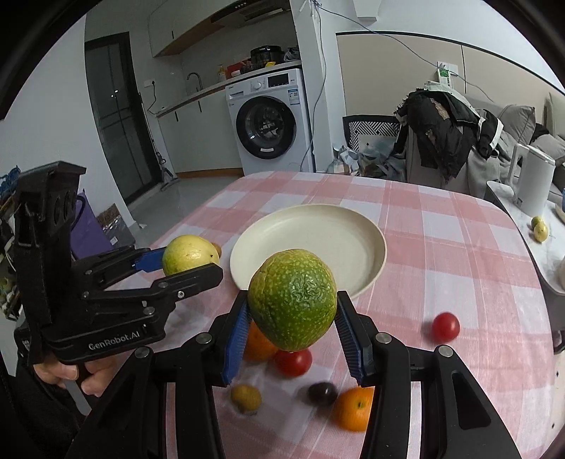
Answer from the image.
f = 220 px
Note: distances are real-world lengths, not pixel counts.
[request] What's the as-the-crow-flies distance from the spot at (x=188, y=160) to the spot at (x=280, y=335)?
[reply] That's roughly 252.0cm.
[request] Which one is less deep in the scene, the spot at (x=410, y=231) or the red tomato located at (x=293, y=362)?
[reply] The red tomato located at (x=293, y=362) sits closer.
